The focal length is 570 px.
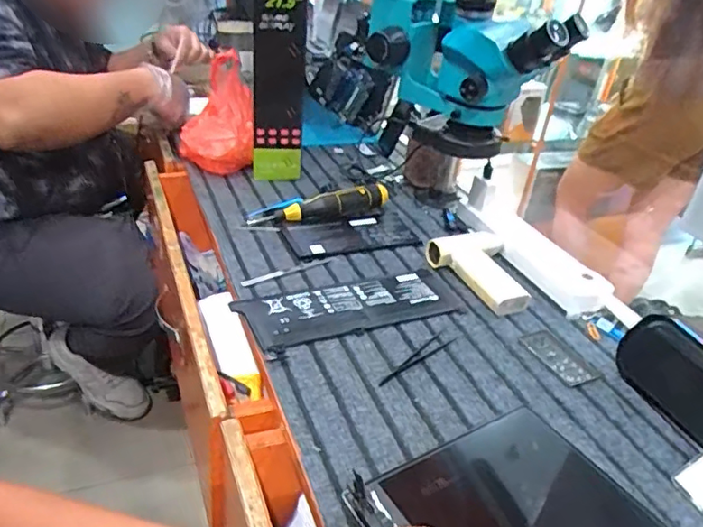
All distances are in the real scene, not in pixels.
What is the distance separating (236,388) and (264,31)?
522 millimetres

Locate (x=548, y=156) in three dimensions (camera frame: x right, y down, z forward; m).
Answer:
(0.677, -0.370, 2.038)

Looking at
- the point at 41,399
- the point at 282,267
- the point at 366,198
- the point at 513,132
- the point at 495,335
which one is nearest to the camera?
the point at 495,335

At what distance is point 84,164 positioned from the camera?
1.136 metres

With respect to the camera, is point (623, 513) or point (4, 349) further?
point (4, 349)

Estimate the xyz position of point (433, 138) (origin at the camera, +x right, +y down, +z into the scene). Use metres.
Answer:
(0.120, -0.184, 0.854)

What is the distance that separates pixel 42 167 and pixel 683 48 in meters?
1.555

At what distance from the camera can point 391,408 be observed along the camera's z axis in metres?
0.552

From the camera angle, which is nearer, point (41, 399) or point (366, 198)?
point (366, 198)

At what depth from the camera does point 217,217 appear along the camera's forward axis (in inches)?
34.05

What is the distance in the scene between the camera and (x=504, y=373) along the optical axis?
616mm

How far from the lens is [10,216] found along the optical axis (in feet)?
3.471

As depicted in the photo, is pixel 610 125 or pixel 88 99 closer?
pixel 88 99

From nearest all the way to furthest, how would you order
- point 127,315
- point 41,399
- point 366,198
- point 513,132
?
point 366,198, point 127,315, point 41,399, point 513,132

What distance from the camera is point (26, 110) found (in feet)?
2.845

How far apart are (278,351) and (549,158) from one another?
1.674m

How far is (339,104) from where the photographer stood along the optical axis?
1.328m

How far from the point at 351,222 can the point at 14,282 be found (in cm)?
68.1

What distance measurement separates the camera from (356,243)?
0.811 m

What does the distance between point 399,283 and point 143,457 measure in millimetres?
1090

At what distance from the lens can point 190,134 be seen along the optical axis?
955 millimetres

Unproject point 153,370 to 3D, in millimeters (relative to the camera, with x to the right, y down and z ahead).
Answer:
(-500, 271, 1412)

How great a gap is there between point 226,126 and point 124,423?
93.4 cm
